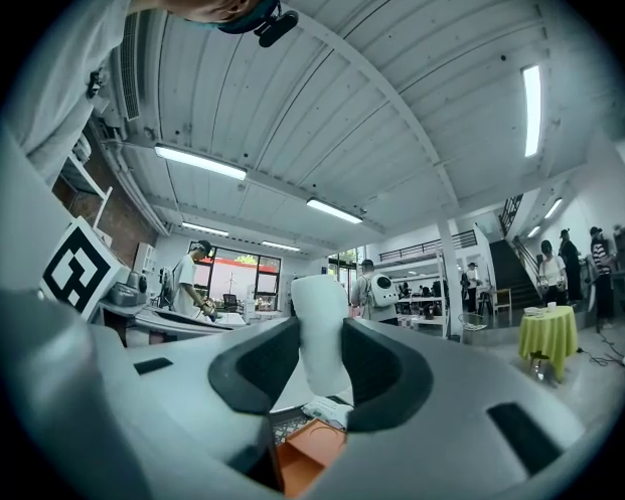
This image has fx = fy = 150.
Prompt: Tell me the distance from the viewpoint to the spot at 353,182. (in feet)
Response: 7.4 feet

Prompt: Find the depth of the spot at 253,196. (in feet)
Response: 8.9 feet

Prompt: please estimate depth for the spot at 322,150
(in feet)
Response: 5.6 feet

Prompt: How far do you reckon the spot at 334,186 is from the spot at 224,277, in feet?
Response: 14.9 feet

Prompt: please estimate depth for the spot at 334,186
(in feet)
Response: 7.8 feet

Prompt: How far apart are the spot at 235,281 and the spot at 195,235 in real space, point to point, in feet?
Response: 6.7 feet

Prompt: Depth to the spot at 195,235, please. (in feet)
Response: 14.6 feet

Prompt: How far is the spot at 322,150 from the spot at 253,196, in feet?
Response: 5.4 feet

